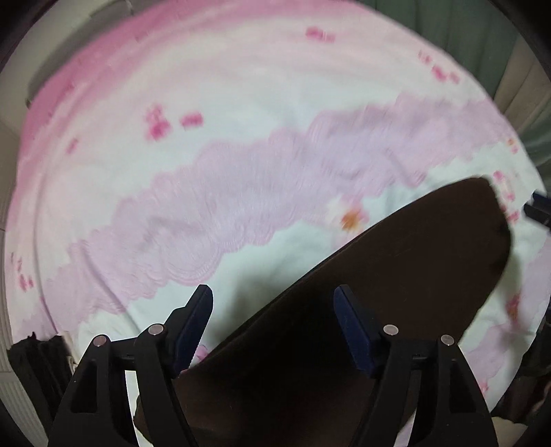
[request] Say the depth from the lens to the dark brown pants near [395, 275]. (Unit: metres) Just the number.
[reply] 0.167
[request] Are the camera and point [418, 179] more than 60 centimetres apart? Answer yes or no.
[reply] no
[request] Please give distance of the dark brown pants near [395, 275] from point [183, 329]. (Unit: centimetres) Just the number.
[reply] 17.5
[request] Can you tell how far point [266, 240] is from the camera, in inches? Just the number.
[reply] 8.4
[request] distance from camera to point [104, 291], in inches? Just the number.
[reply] 8.2
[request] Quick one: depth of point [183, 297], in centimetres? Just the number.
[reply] 20.4
